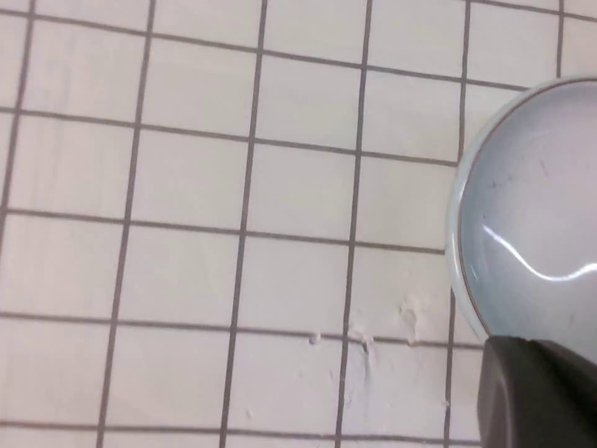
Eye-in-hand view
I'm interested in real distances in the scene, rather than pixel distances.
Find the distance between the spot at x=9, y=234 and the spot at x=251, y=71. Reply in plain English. It comes to 11.9 cm.
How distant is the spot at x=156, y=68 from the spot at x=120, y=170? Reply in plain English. My estimate is 4.6 cm.
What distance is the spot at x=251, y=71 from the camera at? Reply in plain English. 24.6 cm from the camera.
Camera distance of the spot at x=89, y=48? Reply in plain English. The depth is 23.8 cm.
